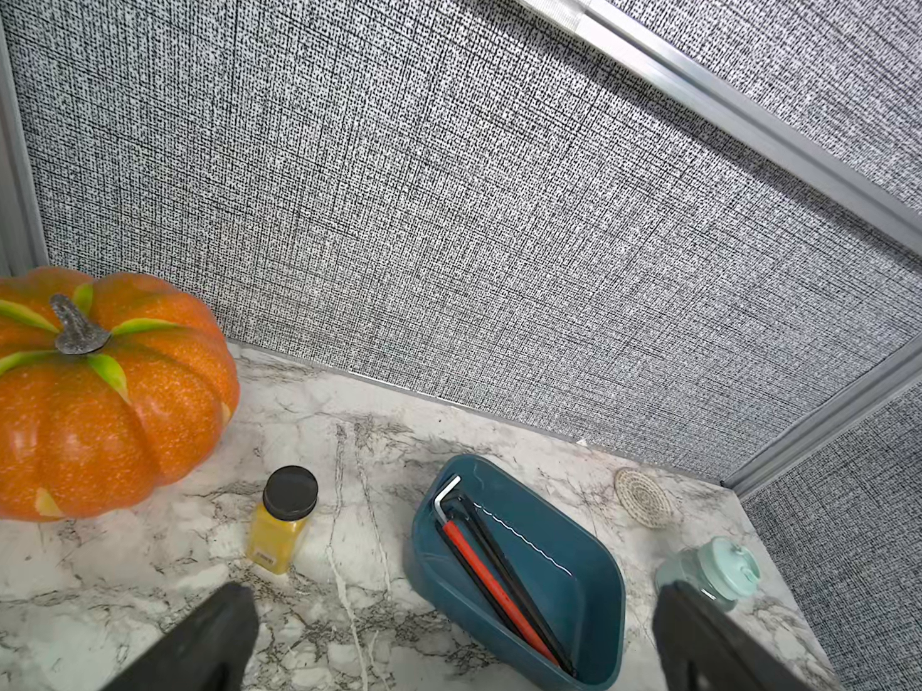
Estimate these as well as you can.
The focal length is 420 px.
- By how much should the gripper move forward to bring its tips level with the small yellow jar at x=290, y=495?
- 20.0 cm.
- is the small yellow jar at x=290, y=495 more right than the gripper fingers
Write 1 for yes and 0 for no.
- 0
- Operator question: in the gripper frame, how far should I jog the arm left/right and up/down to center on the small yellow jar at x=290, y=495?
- Left 12.8 cm, down 15.9 cm.
